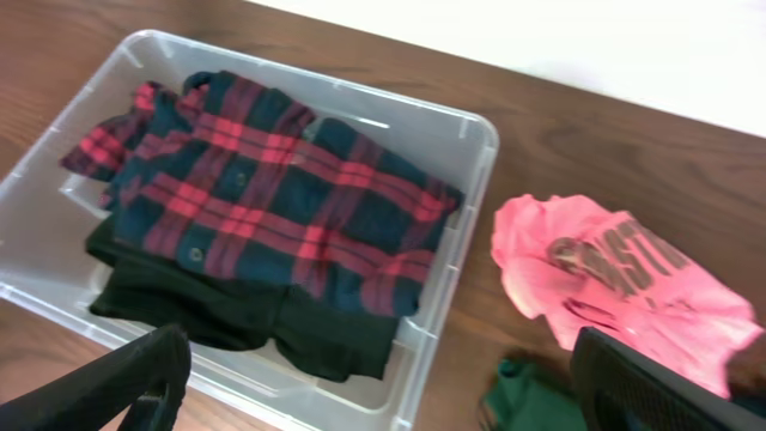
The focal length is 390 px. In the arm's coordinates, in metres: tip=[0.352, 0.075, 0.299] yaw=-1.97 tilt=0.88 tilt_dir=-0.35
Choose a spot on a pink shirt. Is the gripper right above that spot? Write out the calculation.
Pink shirt: at (611, 281)
Spot straight below the gripper: (401, 390)
Error right in the image ~ 0.192 m
Error up in the image ~ 0.088 m
Image right, in the arm's axes = (cos(yaw), sin(yaw)) = (cos(-1.97), sin(-1.97)) = (-0.389, -0.921)
Image up, in the arm's axes = (-sin(yaw), cos(yaw)) = (0.921, -0.389)
Move = error right * image right + error up * image up = 0.192 * (-0.389, -0.921) + 0.088 * (0.921, -0.389) = (0.006, -0.211) m
New position = tip + move = (0.352, 0.075) + (0.006, -0.211) = (0.358, -0.136) m
Distance to move = sqrt(0.006**2 + (-0.211)**2) = 0.211 m
Lined up (within 0.02 m)? 0.211 >= 0.02, so no
